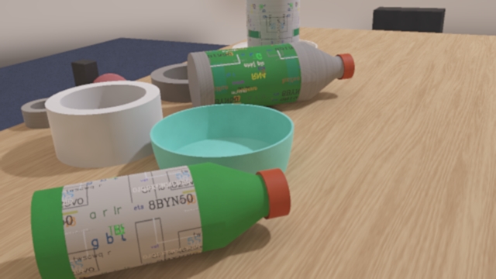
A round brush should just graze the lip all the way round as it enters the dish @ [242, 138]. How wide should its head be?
11 cm.
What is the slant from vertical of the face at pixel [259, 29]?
0°.
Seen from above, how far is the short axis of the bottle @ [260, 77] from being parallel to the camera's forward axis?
17°.
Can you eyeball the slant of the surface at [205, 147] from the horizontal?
0°.
